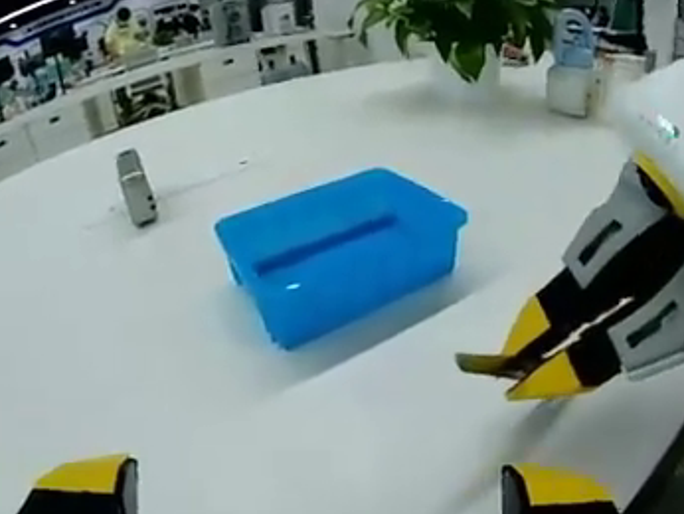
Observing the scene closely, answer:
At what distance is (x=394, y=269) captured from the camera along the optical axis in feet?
0.950

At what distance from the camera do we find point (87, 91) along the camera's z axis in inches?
83.36

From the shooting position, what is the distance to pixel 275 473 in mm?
202

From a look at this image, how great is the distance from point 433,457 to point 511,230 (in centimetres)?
24.3

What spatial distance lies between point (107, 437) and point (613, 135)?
2.592 feet

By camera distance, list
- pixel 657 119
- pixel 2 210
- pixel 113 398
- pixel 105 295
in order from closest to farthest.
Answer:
pixel 657 119
pixel 113 398
pixel 105 295
pixel 2 210

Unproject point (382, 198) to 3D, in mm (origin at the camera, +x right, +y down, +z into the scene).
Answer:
(39, -55, 391)

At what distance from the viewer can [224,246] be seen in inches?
11.78

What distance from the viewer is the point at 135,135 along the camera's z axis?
2.743 ft

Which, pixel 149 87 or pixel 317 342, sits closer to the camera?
pixel 317 342

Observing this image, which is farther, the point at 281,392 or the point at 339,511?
the point at 281,392

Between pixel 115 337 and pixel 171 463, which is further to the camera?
pixel 115 337

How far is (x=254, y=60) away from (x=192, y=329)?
99.44 inches

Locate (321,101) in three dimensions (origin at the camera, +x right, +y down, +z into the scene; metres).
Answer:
(-0.042, -0.326, 0.833)

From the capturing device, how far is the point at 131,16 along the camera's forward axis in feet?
12.726

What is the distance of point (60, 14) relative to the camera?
11.469 feet

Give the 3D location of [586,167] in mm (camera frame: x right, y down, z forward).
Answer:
(329, -121, 484)

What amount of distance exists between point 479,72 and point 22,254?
0.759 metres

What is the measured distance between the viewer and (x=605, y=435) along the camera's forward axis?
192 millimetres

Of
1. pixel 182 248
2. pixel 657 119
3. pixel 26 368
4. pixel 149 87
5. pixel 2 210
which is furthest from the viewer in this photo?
pixel 149 87

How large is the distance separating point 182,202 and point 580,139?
598 mm

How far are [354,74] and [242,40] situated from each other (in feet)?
7.496

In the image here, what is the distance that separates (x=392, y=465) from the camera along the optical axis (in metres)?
0.201
